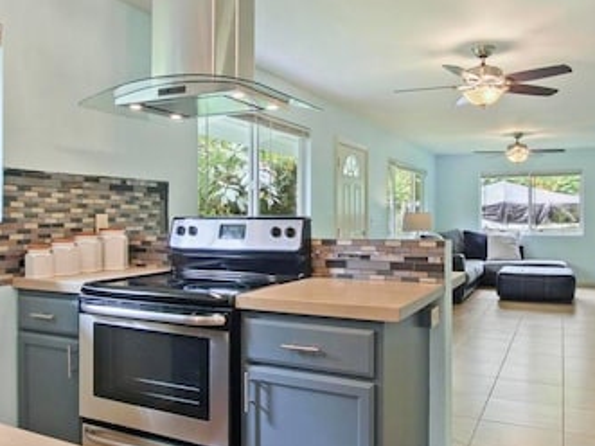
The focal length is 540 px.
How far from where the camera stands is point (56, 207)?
2715mm

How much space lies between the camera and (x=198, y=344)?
6.34 feet

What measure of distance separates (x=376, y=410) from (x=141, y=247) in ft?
5.60

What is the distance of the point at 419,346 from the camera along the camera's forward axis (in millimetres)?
2081

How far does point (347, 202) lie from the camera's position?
20.8ft

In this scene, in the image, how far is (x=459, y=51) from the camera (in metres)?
3.95

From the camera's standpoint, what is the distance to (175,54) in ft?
7.57

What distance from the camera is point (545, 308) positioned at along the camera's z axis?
685 centimetres

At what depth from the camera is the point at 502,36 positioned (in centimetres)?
363

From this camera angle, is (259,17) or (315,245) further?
(259,17)

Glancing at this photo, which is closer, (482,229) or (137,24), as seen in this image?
(137,24)

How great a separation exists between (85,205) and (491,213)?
881cm

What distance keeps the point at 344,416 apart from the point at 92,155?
197cm

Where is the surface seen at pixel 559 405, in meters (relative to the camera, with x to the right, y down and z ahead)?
(1.64, 1.13, 3.34)

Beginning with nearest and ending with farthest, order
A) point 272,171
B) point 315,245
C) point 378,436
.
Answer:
1. point 378,436
2. point 315,245
3. point 272,171

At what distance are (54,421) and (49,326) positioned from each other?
0.41 m

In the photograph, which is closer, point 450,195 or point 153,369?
point 153,369

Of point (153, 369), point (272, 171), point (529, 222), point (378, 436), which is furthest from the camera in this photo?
point (529, 222)

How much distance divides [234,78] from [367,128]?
4831mm

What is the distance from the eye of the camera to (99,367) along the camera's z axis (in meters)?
2.15

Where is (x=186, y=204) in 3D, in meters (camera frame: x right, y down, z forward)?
(-0.72, -0.13, 3.52)

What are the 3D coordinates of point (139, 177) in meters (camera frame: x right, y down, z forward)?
(-0.93, -0.27, 3.19)

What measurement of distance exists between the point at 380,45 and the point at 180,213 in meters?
1.85
